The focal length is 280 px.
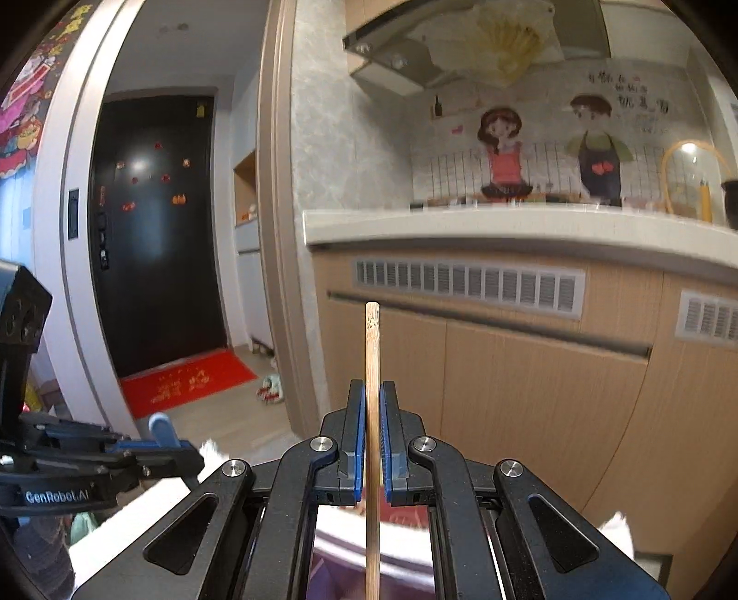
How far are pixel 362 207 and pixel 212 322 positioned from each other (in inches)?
66.05

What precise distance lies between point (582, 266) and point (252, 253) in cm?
178.1

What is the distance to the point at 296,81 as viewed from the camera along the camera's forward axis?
0.735 meters

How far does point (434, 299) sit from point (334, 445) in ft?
1.879

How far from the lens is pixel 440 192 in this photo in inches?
45.55

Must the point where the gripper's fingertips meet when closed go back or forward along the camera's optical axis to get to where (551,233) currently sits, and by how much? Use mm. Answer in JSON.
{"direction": "forward", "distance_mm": 256}

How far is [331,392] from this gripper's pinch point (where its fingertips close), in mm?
975

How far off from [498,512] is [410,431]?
4.2 centimetres

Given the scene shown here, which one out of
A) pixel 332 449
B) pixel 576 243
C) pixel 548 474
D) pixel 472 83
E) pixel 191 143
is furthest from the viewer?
pixel 191 143

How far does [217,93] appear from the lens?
157.8 cm

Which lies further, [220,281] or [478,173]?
[220,281]

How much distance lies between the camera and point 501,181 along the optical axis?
0.944 m

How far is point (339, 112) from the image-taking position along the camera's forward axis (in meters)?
0.896

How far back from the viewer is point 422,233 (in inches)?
22.78

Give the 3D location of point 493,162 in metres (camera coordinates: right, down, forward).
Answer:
(0.490, -0.599, 0.940)

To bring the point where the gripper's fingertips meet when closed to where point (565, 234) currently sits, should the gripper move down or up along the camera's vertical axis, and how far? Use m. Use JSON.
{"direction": "up", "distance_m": 0.164}

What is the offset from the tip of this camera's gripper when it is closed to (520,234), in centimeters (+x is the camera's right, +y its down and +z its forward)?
(25.9, -17.3, 29.8)

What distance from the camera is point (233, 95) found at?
1.638m

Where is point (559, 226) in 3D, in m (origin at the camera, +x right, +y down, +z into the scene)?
(0.307, -0.141, 0.372)

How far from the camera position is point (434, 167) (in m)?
1.142

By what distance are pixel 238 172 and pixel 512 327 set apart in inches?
84.77

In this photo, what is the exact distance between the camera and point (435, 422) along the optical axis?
2.310 feet

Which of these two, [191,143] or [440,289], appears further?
[191,143]

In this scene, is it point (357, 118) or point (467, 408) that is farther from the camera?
point (357, 118)

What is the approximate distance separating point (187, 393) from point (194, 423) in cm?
37.3

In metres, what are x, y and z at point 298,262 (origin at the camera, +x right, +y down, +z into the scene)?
(-0.234, -0.167, 0.901)

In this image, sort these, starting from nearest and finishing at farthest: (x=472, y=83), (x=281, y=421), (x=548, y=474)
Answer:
(x=548, y=474), (x=472, y=83), (x=281, y=421)
